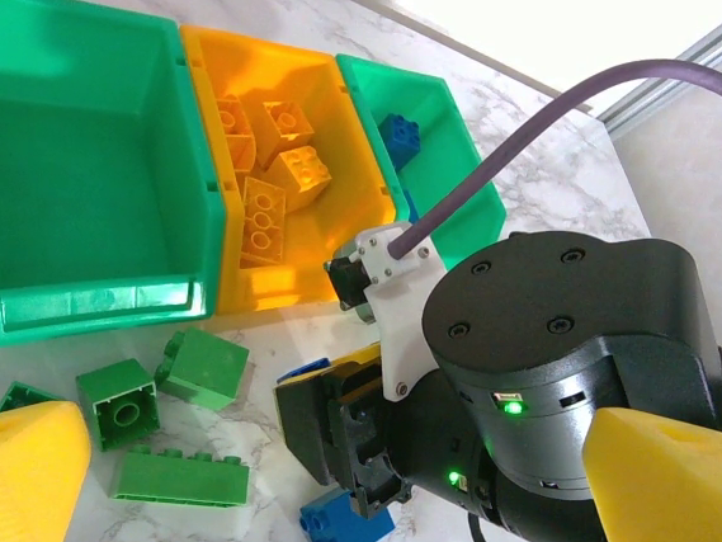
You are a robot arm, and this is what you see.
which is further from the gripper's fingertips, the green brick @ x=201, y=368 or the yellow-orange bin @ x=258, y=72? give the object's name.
yellow-orange bin
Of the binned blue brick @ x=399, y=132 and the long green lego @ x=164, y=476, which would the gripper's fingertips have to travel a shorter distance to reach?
long green lego
